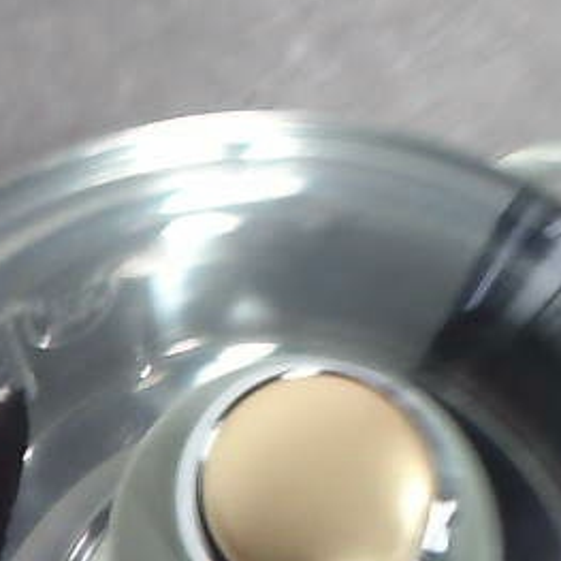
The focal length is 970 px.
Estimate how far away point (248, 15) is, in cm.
48.7
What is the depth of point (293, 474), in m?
0.16
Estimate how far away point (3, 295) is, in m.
0.24
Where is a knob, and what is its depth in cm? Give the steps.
Position in the image: (314, 495)
Endpoints: (205, 451), (425, 527)
Size in pixels = sqrt((425 - 205)^2 + (527 - 451)^2) = 233 px
Physical size ≈ 3.9 cm
Distance from the camera = focal length * physical size / size in pixels = 970 * 3.9 / 233 = 16.2 cm
